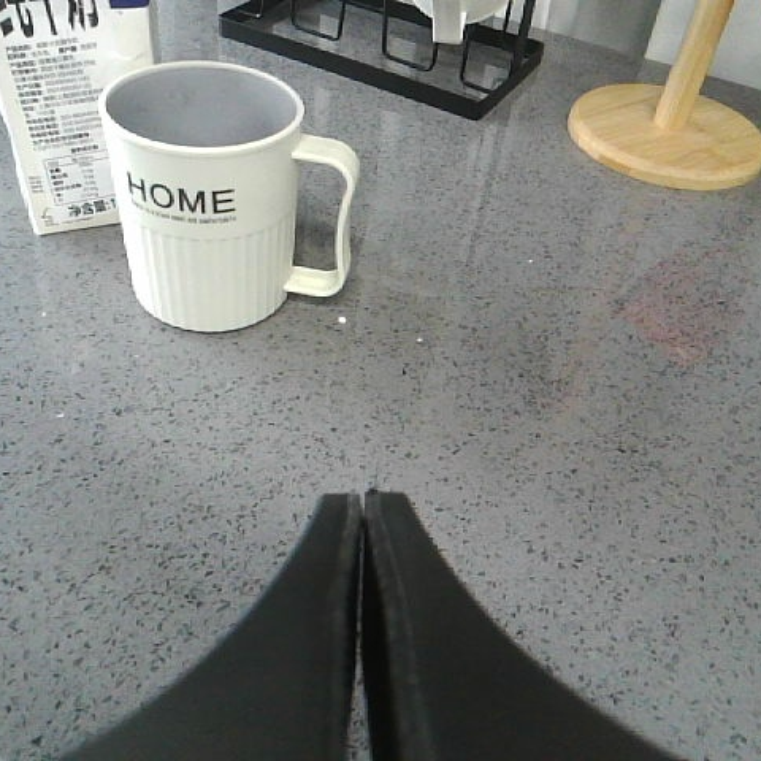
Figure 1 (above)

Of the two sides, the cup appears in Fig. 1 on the left.
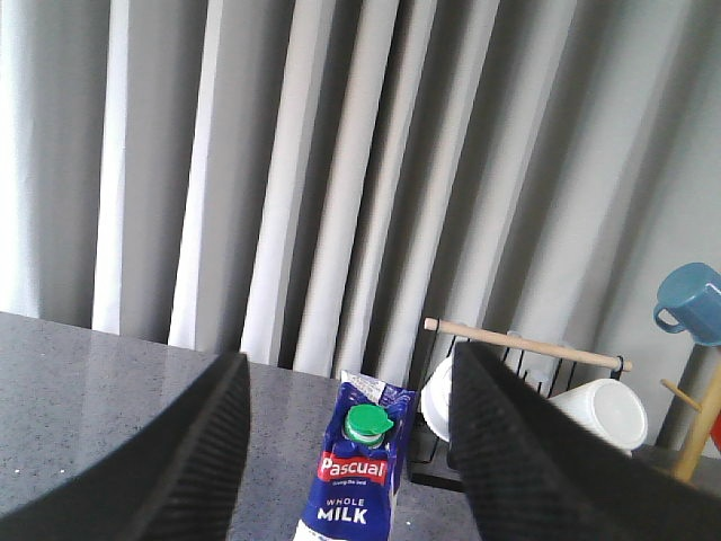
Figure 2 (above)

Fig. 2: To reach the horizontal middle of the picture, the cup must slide left.
